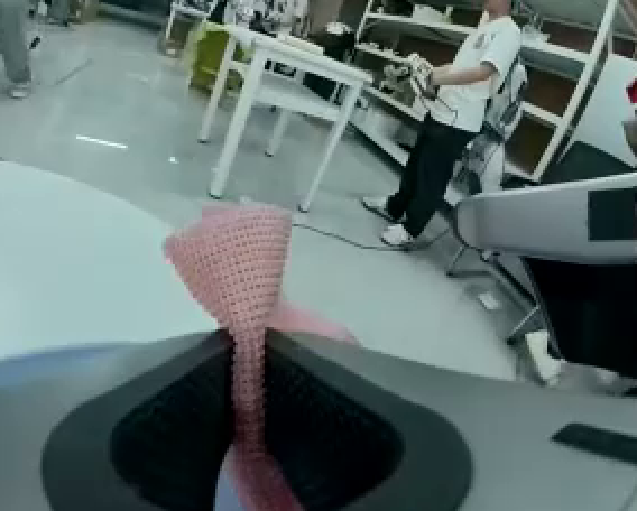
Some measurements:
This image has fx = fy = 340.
> Pick the nearer of the spot at pixel (x=552, y=104) and the spot at pixel (x=245, y=178).
The spot at pixel (x=245, y=178).
> I'd like the distance from the camera to the spot at pixel (x=117, y=142).
1.57 m.
> I'd like the distance from the camera to the spot at pixel (x=111, y=122).
1.69 m.
> What distance is the spot at pixel (x=308, y=196) from the camera at?
1.83 m.
> Report the depth value at the spot at pixel (x=214, y=146).
2.03 m.
> Tell me the distance between the spot at pixel (x=14, y=81) and the spot at pixel (x=111, y=122).
0.69 m.
> Is the spot at pixel (x=14, y=81) less than 3 m out from the lens? Yes or no?
Yes.
> Please estimate how far the spot at pixel (x=552, y=104) lies from the spot at pixel (x=117, y=142).
3.26 m.
